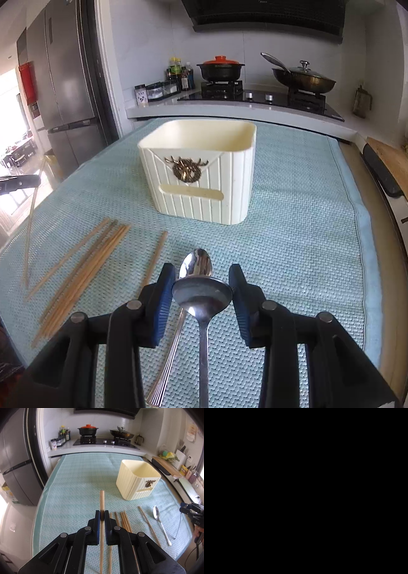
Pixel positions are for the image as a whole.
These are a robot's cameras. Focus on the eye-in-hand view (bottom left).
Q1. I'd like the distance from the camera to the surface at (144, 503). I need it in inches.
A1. approx. 12.3 inches

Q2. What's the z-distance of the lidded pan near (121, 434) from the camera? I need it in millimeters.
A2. approx. 686 millimeters

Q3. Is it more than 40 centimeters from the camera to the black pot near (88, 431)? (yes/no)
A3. yes

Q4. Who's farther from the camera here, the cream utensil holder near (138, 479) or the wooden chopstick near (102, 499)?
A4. the cream utensil holder

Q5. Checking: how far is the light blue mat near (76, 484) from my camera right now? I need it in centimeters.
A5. approx. 35.8 centimeters

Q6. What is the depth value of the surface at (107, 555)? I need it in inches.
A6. approx. 6.9 inches

